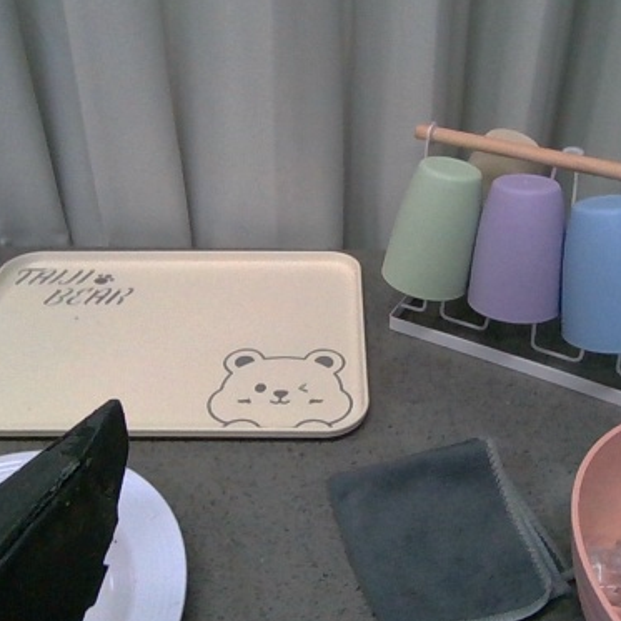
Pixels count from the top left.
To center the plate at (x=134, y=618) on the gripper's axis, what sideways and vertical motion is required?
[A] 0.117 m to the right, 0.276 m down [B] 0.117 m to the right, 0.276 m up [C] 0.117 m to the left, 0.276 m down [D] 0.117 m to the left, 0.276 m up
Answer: C
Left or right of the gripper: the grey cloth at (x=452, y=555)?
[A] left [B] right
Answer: B
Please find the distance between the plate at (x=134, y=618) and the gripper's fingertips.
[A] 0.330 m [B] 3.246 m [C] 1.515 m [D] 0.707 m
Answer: A
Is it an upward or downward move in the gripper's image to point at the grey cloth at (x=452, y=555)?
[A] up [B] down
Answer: B
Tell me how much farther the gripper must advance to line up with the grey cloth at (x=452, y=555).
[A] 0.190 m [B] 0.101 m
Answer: A
